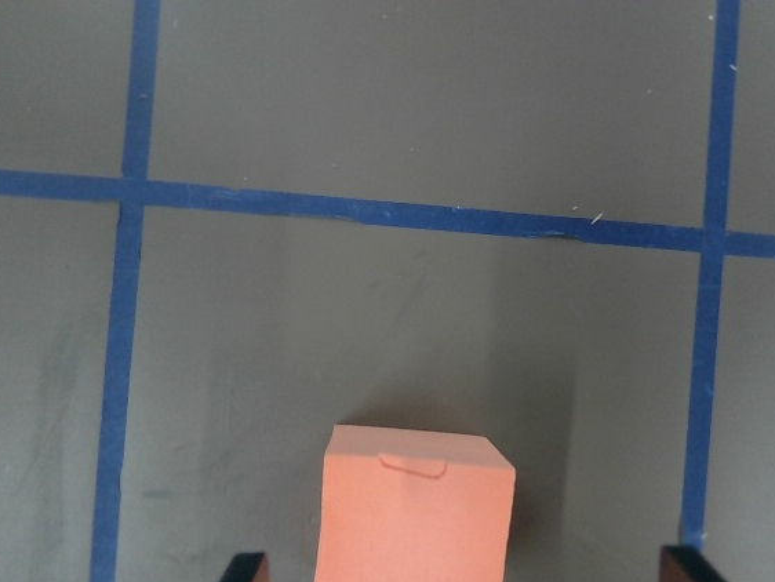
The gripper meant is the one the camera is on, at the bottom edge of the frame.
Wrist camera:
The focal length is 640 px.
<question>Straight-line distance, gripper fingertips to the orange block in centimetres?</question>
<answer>4.2</answer>
